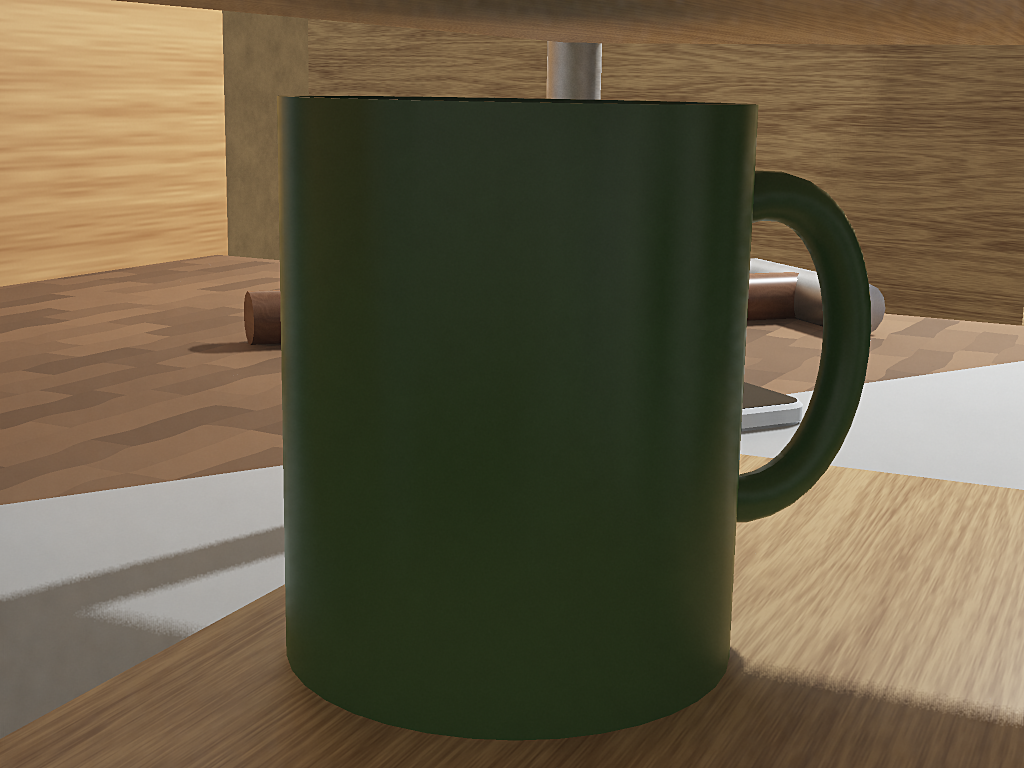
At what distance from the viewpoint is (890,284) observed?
398.9cm

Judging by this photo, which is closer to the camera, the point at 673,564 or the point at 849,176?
the point at 673,564

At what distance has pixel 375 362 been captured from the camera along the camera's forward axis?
228 millimetres

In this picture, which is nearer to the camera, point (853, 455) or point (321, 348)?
point (321, 348)

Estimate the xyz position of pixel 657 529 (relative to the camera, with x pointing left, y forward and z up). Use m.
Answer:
(-0.024, 0.235, -0.024)

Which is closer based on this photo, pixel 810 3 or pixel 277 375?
pixel 810 3

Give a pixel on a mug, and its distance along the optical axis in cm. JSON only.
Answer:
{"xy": [531, 401], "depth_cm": 22.3}

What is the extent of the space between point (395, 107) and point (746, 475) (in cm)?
11.6

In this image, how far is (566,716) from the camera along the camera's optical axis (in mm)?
235

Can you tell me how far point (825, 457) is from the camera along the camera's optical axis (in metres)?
0.291

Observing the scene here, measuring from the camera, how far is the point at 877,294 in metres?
0.708

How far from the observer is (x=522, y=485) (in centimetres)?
22.6

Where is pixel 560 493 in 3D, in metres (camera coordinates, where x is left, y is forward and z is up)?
(-0.008, 0.227, -0.018)

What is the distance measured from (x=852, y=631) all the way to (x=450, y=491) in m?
0.104

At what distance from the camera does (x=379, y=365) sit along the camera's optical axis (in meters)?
0.228

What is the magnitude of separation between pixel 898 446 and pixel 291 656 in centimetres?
27.9

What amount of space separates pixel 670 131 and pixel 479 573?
7.7 centimetres

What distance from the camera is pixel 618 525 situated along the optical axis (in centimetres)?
23.1
